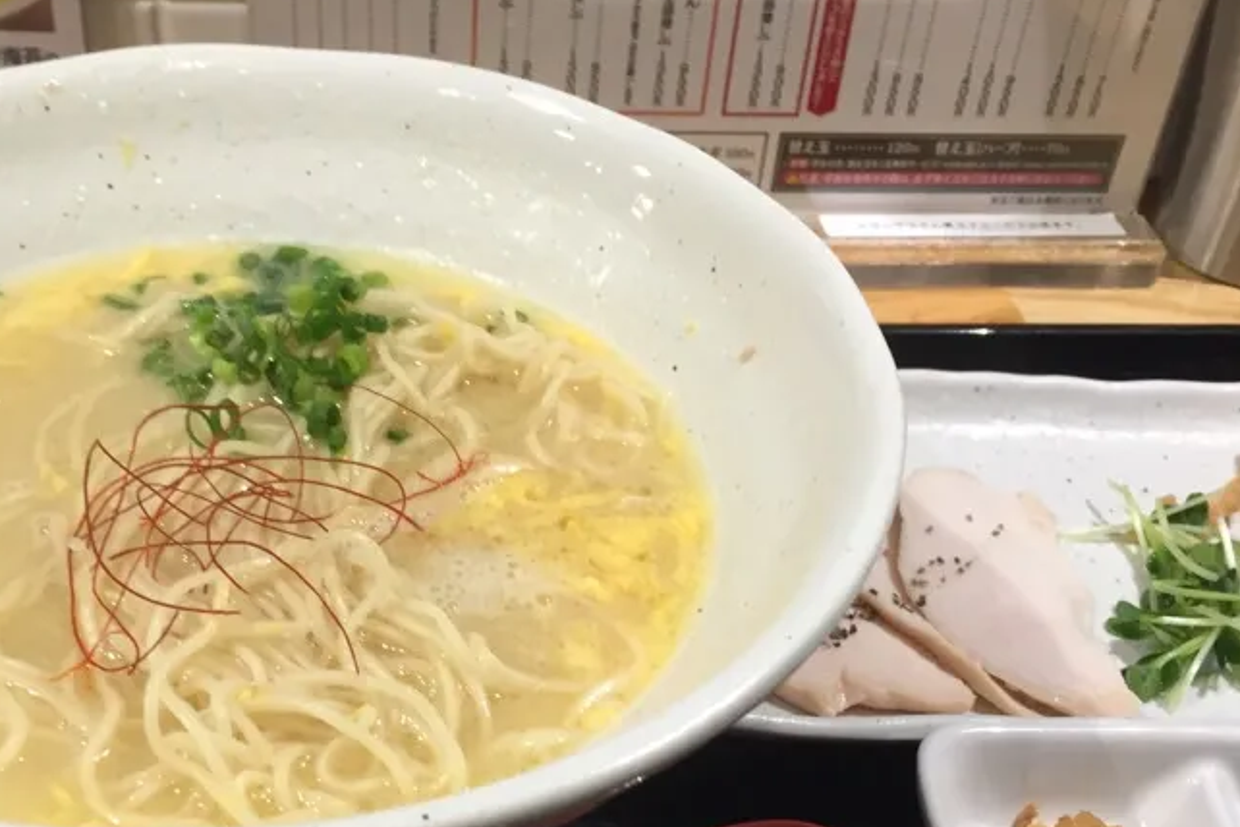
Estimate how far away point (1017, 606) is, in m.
0.391
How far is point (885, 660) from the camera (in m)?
0.355
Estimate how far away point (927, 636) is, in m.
0.372
